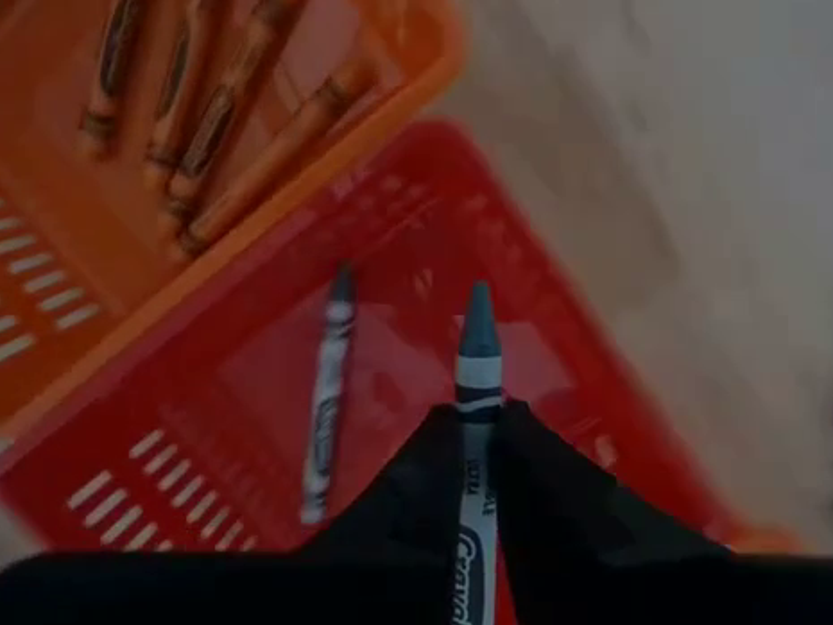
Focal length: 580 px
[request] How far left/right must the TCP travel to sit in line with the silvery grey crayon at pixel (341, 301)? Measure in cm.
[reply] left: 3.5
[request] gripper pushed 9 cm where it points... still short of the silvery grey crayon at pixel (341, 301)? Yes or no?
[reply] No.
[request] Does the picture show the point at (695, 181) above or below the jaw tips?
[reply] Above.
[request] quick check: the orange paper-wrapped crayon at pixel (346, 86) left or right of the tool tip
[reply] left
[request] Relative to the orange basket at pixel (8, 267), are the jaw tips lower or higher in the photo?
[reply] Lower.
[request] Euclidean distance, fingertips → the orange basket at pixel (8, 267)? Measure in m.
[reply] 0.153
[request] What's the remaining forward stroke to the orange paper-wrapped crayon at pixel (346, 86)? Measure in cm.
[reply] 7.9
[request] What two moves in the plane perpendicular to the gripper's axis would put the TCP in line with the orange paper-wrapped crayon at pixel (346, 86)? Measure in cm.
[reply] left: 3.2, up: 6.1
